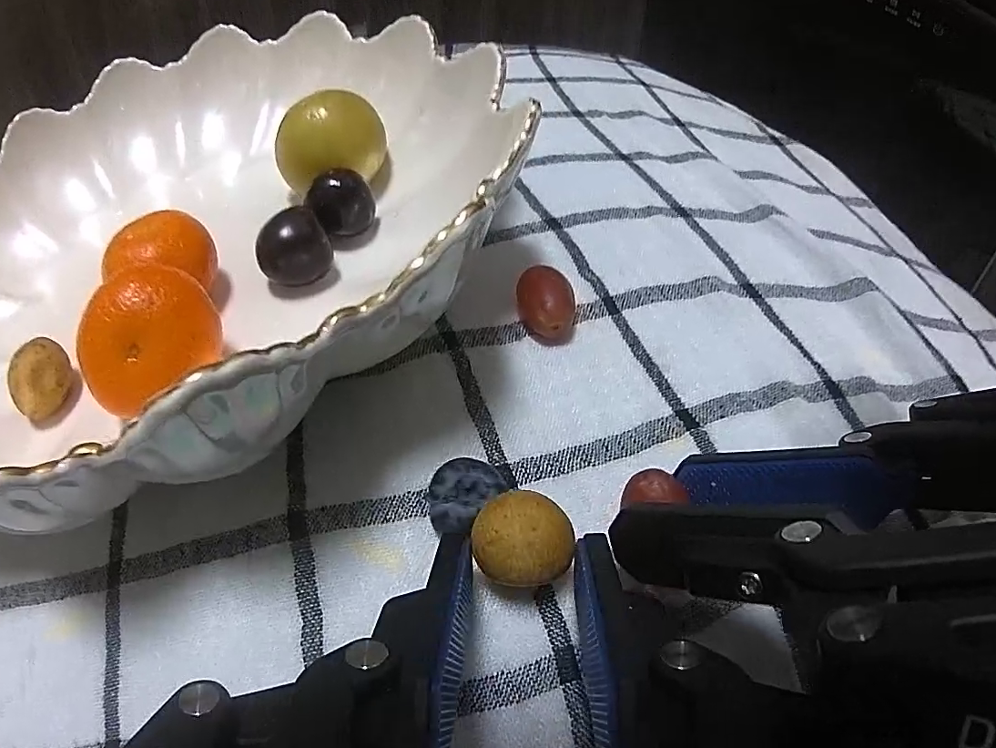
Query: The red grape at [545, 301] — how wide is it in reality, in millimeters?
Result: Around 20 mm, I'd say.
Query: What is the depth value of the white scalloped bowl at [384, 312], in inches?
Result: 4 in.
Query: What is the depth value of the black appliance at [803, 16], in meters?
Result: Around 0.43 m.
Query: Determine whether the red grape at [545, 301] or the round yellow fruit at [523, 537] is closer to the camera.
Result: Looks like the round yellow fruit.
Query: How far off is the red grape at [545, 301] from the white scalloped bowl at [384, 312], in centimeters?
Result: That's roughly 8 cm.
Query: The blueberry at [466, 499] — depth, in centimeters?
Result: The camera is 13 cm from the blueberry at [466, 499].
